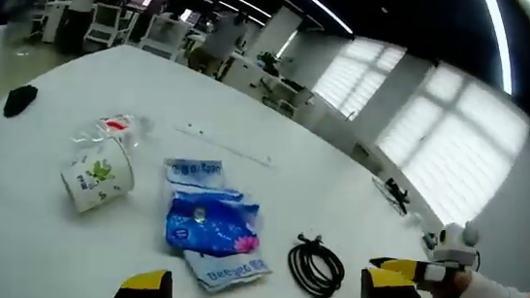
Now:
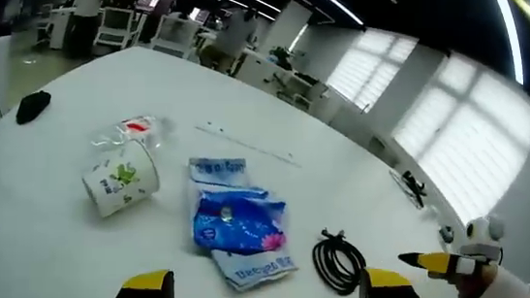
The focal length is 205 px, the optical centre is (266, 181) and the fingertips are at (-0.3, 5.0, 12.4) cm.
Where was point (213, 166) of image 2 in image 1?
[189, 167]
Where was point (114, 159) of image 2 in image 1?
[92, 156]
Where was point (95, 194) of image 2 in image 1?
[72, 190]
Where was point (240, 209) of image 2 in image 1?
[214, 210]
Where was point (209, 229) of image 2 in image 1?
[181, 229]
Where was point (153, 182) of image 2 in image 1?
[128, 179]
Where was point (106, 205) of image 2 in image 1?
[82, 201]
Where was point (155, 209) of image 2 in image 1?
[129, 207]
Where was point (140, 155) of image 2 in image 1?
[117, 153]
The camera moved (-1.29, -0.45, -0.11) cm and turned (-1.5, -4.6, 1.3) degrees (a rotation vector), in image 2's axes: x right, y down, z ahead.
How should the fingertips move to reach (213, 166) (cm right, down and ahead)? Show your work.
In image 1: (189, 167)
Lens distortion: small
Without the rotation = (189, 167) rotated by (1.5, 4.6, -1.3) degrees = (207, 164)
Parallax in x = 207 − 213 = -6 px, too small to triangulate
Depth by eye ≈ 32.8 cm
Right of the camera ≈ -8.7 cm
Down from the camera ≈ -2.5 cm
From the fingertips = (right, down, depth) − fingertips = (-8.7, -2.5, 32.8) − (-0.3, 5.0, 12.4) = (-8.4, -7.5, 20.4) cm
Between the fingers? no
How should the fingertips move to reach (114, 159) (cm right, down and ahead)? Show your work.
In image 1: (92, 156)
Lens distortion: too large to triangulate
Depth by eye ≈ 17.8 cm
Right of the camera ≈ -16.6 cm
Down from the camera ≈ -2.4 cm
From the fingertips = (right, down, depth) − fingertips = (-16.6, -2.4, 17.8) − (-0.3, 5.0, 12.4) = (-16.3, -7.4, 5.4) cm
Between the fingers? no
